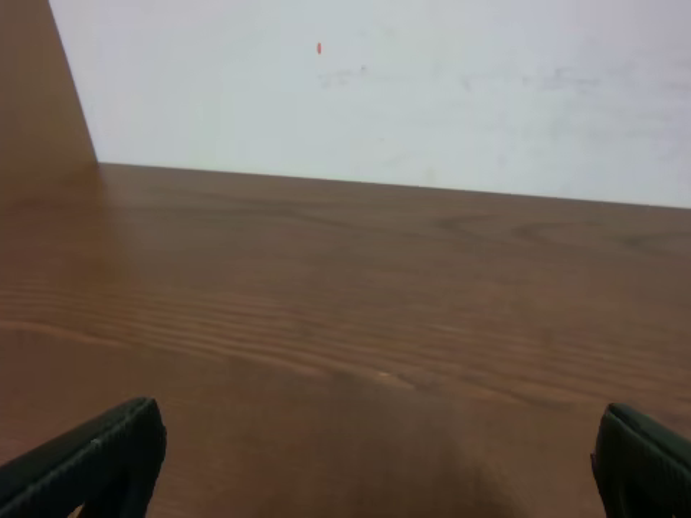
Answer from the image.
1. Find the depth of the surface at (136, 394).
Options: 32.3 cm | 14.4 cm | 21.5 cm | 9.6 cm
32.3 cm
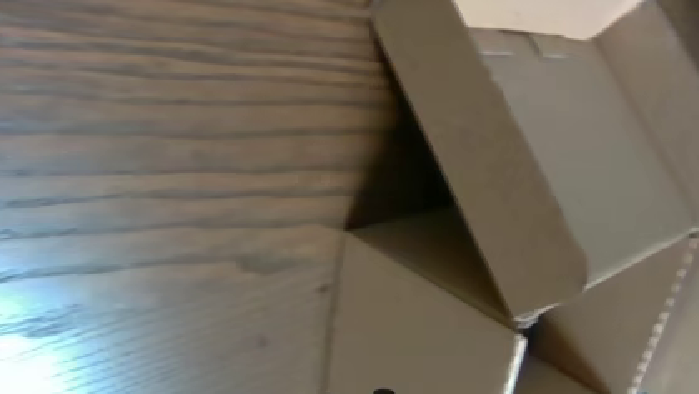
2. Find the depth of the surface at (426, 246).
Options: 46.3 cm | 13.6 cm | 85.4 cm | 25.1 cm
25.1 cm
